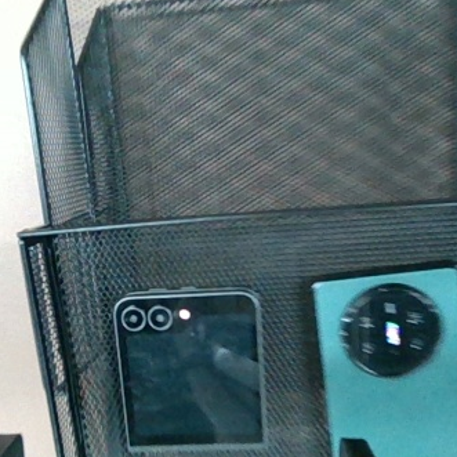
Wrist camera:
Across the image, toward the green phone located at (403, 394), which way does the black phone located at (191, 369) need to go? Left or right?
right

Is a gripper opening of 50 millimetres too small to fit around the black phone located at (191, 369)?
yes

